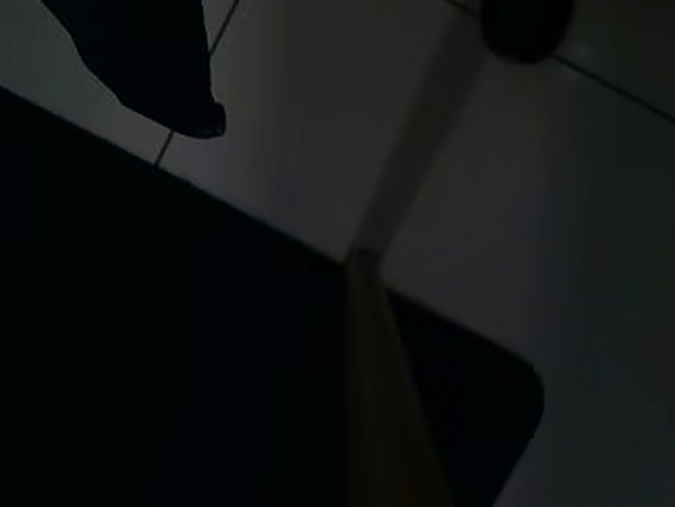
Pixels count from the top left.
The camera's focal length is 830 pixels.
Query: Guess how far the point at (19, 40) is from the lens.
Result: 696 millimeters
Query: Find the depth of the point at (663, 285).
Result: 651 millimeters
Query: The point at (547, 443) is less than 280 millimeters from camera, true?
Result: nope
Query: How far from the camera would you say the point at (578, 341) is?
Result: 669 millimeters
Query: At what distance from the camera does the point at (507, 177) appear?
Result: 654 millimeters
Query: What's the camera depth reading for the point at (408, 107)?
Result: 658 millimeters
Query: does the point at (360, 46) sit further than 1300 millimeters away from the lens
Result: nope
